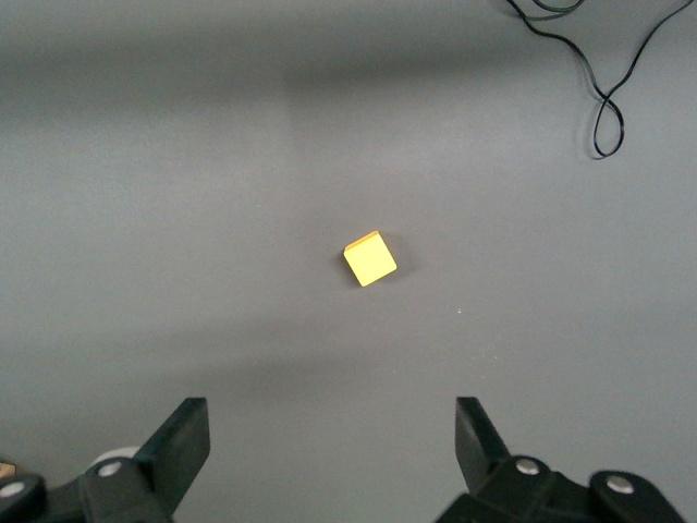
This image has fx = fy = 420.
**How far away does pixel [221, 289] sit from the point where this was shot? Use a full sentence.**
The distance between the lens and pixel [221, 289] is 23.1 in.

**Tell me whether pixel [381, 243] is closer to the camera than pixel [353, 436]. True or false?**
true

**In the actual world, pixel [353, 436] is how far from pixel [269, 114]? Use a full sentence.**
Pixel [269, 114] lies at a distance from pixel [353, 436] of about 18.4 in.

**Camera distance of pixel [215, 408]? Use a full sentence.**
Seen from the camera, pixel [215, 408] lies at a depth of 24.3 in.

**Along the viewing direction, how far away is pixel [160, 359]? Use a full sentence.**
From the lens, pixel [160, 359] is about 23.8 in away.

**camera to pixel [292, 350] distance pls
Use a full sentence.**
Seen from the camera, pixel [292, 350] lies at a depth of 23.6 in.

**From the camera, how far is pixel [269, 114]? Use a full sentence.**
The z-distance from the camera to pixel [269, 114] is 21.4 in.

